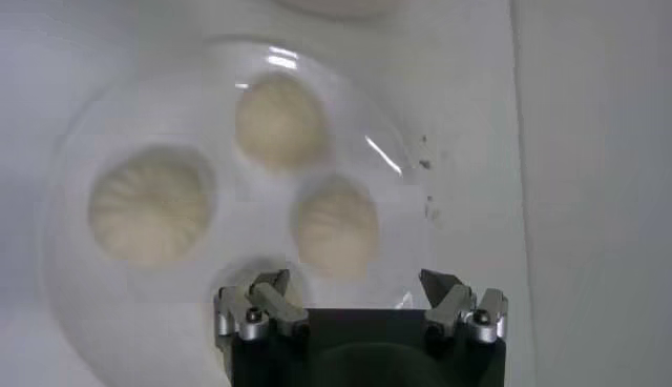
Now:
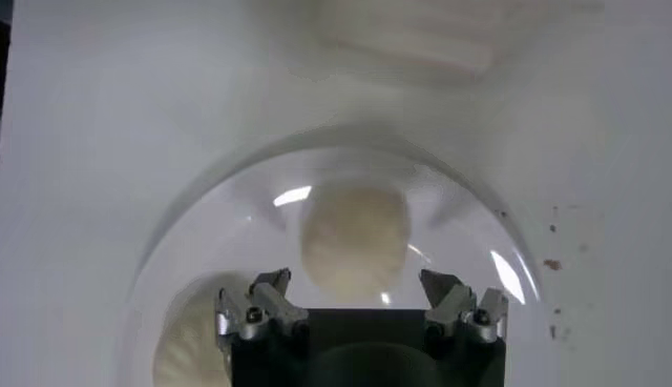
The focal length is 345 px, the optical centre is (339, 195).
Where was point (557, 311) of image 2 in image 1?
[429, 198]
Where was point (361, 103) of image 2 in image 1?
[284, 22]
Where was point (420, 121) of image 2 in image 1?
[330, 44]
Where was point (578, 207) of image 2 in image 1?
[441, 124]
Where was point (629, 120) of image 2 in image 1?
[472, 68]
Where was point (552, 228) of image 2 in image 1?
[425, 137]
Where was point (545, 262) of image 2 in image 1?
[420, 161]
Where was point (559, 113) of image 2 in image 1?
[428, 55]
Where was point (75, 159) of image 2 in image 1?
out of view
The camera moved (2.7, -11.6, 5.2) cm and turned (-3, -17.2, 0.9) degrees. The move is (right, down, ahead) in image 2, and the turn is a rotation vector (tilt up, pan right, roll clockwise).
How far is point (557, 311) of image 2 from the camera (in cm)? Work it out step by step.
Same point in image 1: (429, 198)
Lens distortion: small
Without the rotation = (429, 198) rotated by (3, 17.2, -0.9) degrees = (553, 176)
Disparity in y = 176 - 311 = -135 px
Pixels from centre = 176 - 195 = -19 px
Depth = (focal length × move down - pixels from centre × move ahead) / disparity = (345 × (-11.6) - (-19) × 5.2) / (-135) = (-4002 - (-98.8)) / (-135) = -3903.2 / (-135) = 28.9 cm
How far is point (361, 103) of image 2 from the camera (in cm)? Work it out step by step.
Same point in image 1: (284, 22)
Lens distortion: small
Without the rotation = (284, 22) rotated by (3, 17.2, -0.9) degrees = (385, -1)
Disparity in y = -1 - 103 = -104 px
Pixels from centre = -1 - 195 = -196 px
Depth = (focal length × move down - pixels from centre × move ahead) / disparity = (345 × (-11.6) - (-196) × 5.2) / (-104) = (-4002 - (-1019.2)) / (-104) = -2982.8 / (-104) = 28.7 cm
